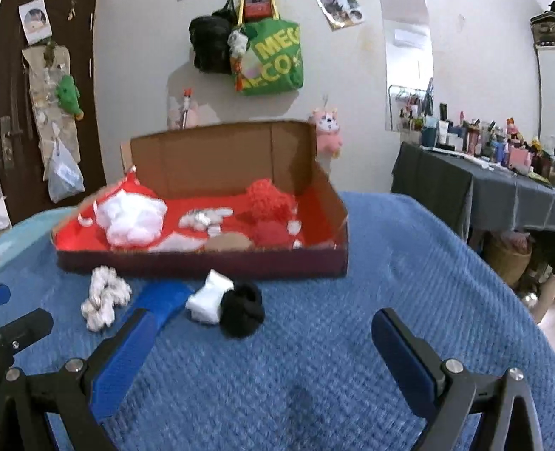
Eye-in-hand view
<question>Please tell me the depth of the black pompom at (241,311) as seen from the camera. Report lengths in cm. Just the number.</question>
<answer>18.7</answer>
<question>I'd like to know the distance between the black pompom at (241,311) and the surface at (313,422). Report lengths in cm. Just the number.</question>
<answer>9.7</answer>
<question>How far off is the surface at (313,422) from whoever took this picture? Report lengths in cm. Just the number.</question>
<answer>12.3</answer>
